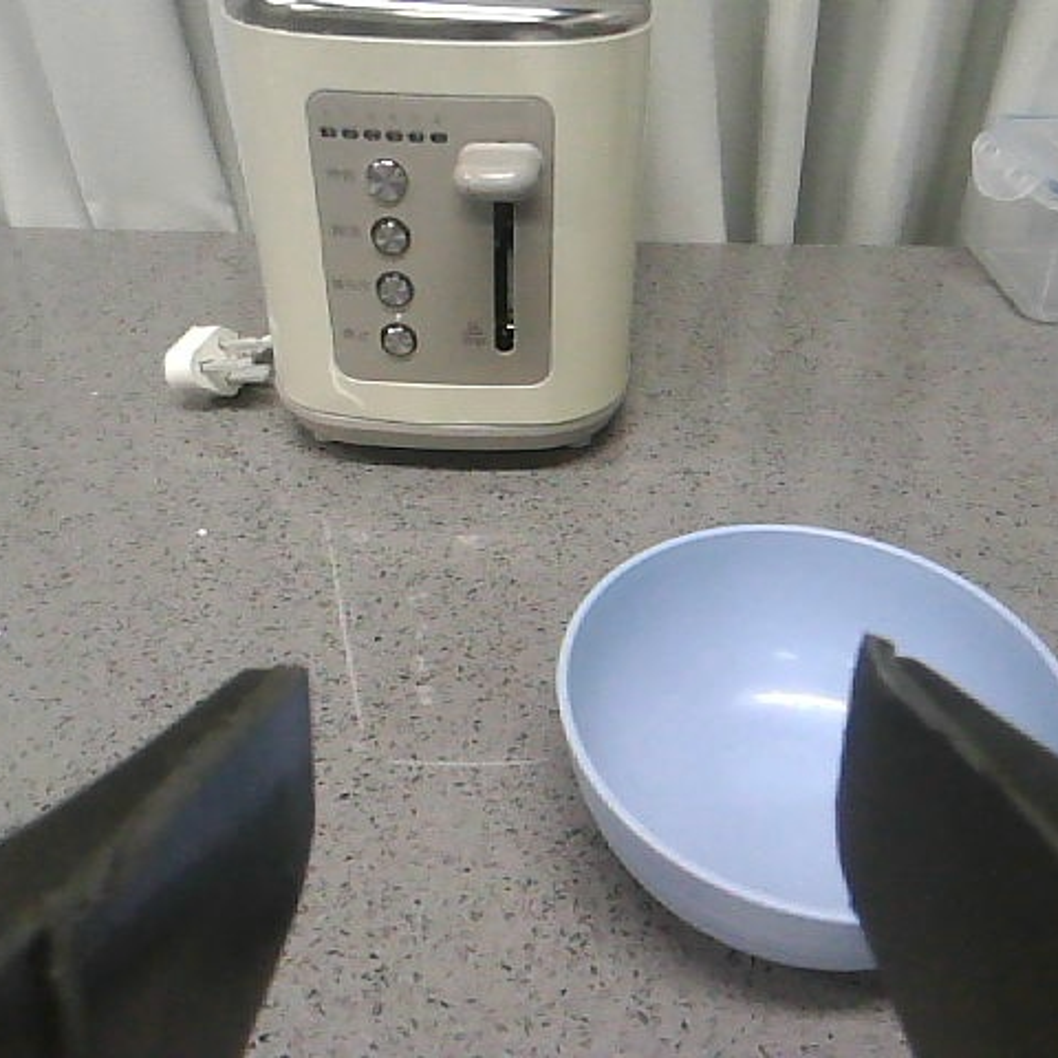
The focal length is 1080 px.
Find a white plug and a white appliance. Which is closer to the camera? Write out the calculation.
White plug: pixel (212, 362), depth ~ 47.3 cm
White appliance: pixel (444, 153), depth ~ 36.8 cm
Compare the depths: 36.8 < 47.3
Closer: white appliance
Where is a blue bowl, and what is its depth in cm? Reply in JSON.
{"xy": [708, 655], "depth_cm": 33.7}
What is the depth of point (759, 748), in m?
0.326
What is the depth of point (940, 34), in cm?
61.1
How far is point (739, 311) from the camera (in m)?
0.583
